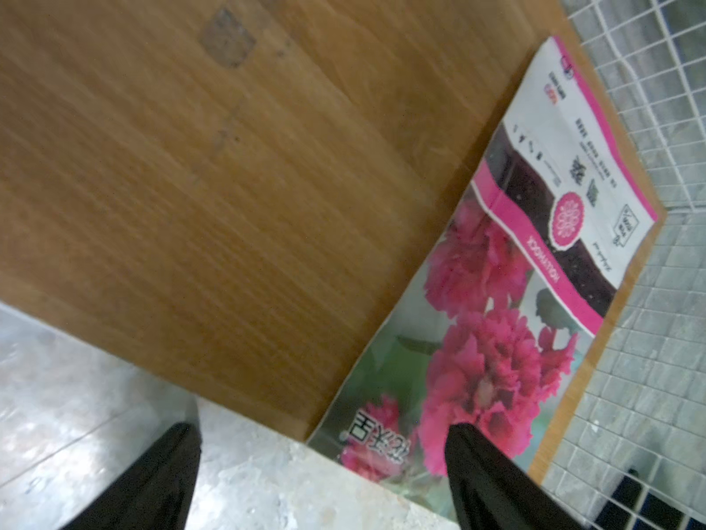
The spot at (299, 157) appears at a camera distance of 9.5 cm.
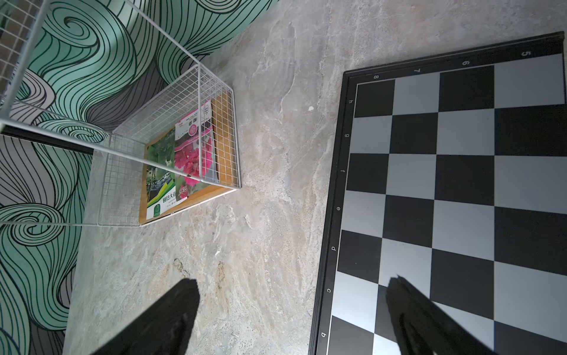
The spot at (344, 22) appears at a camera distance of 30.2 cm.
